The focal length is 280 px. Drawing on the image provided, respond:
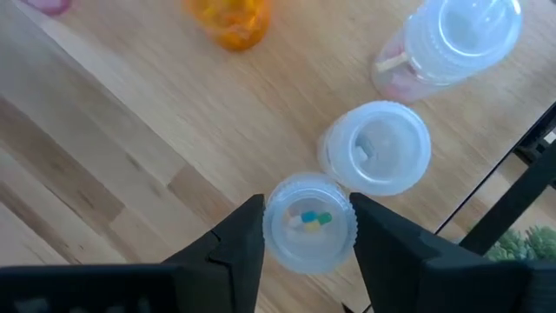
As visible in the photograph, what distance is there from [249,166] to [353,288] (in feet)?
0.284

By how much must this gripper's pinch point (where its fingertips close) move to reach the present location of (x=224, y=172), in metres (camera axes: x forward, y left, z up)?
(0.044, 0.042, 0.010)

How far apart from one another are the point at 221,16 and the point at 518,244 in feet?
0.852

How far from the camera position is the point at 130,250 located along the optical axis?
299 millimetres

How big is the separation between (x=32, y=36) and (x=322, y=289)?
0.408 metres

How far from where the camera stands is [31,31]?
0.968 feet

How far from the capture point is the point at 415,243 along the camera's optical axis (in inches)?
2.63

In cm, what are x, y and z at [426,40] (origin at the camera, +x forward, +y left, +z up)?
(9.5, -4.8, 3.9)

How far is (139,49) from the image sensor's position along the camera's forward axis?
0.501 ft

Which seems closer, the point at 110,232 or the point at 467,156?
the point at 467,156

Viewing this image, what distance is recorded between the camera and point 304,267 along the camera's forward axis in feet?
0.321

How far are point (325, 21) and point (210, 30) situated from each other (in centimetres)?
6.1

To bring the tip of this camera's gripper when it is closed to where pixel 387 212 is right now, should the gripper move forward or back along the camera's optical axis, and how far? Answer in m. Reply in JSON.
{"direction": "back", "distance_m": 0.022}

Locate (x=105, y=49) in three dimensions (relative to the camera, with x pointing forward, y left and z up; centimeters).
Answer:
(15.3, 9.7, 5.9)

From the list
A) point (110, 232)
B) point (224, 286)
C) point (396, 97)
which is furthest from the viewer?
point (110, 232)

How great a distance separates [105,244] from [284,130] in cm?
26.4

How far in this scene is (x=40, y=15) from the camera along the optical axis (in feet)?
0.501

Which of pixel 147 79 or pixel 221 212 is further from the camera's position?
pixel 221 212

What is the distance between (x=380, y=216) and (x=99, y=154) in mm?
310

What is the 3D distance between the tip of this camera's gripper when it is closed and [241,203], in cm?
5.6

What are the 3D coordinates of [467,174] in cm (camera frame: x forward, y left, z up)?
(15.1, -10.0, -0.9)

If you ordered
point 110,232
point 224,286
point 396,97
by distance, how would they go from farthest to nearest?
point 110,232
point 396,97
point 224,286

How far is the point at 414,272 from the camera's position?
6.2cm

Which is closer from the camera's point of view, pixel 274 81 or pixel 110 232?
pixel 274 81

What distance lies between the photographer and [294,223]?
98mm

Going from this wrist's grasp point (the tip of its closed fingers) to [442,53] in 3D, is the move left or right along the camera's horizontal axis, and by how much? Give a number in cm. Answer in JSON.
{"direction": "right", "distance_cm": 4.2}

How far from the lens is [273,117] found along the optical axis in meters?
0.153
